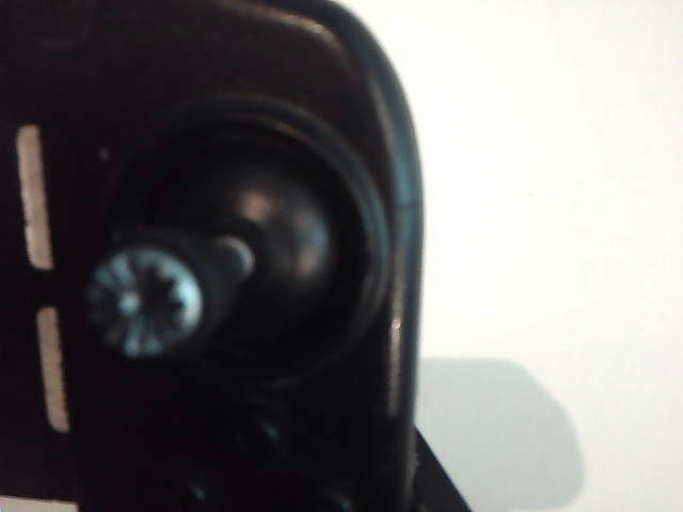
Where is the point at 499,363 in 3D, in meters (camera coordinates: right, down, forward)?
(0.030, 0.021, 0.095)

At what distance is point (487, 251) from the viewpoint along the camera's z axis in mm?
88

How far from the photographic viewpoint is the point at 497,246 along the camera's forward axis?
0.088m

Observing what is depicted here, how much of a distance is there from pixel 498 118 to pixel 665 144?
0.027 m

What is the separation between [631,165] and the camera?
0.266ft

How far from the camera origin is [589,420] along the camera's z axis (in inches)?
3.80

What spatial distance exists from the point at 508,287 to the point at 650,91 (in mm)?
39

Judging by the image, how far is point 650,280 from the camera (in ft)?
0.283

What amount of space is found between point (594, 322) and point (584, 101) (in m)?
0.040

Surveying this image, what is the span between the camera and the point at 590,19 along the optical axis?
75 mm

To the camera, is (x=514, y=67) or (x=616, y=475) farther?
(x=616, y=475)

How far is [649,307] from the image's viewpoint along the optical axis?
0.088 metres

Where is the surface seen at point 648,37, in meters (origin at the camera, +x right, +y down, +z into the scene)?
(0.046, -0.033, 0.075)

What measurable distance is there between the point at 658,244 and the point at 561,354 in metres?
0.026

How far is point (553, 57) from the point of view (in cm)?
7.7

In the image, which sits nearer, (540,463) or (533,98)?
(533,98)

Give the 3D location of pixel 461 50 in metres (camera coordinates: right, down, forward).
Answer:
(0.018, -0.033, 0.079)

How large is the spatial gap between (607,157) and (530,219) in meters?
0.015

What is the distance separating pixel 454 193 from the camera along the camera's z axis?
8.6 cm

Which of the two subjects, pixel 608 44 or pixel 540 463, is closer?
pixel 608 44

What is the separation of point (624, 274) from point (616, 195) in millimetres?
15
